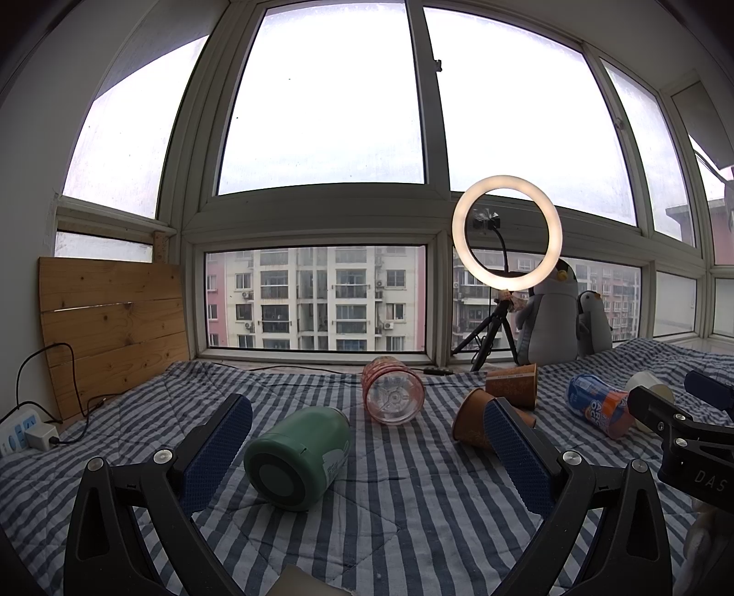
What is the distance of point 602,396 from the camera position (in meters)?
0.27

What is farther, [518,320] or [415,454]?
[518,320]

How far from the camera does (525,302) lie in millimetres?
610

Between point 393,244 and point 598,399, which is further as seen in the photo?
point 393,244

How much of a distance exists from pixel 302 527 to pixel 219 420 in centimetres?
16.5

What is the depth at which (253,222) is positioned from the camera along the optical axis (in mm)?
660

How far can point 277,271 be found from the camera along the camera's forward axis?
732 mm

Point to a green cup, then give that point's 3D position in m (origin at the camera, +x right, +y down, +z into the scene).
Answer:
[297, 459], at (-0.054, 0.113, 0.193)

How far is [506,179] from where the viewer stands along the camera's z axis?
483 mm

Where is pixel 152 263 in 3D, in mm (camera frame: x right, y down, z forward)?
(-526, -120, 536)

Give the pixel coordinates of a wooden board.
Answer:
[110, 331]

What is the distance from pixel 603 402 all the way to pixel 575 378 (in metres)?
0.09

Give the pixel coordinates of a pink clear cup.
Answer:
[392, 397]

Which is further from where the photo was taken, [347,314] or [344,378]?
[347,314]

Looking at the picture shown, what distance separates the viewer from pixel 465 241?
0.61 metres

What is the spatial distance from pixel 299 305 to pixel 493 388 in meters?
0.53

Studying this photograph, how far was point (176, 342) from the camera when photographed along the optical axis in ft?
2.03

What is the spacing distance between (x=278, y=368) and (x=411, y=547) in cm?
58.0

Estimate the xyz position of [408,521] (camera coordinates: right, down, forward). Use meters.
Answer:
(0.034, 0.174, 0.187)

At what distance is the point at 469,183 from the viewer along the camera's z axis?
0.69 metres

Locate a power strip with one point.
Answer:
[19, 434]
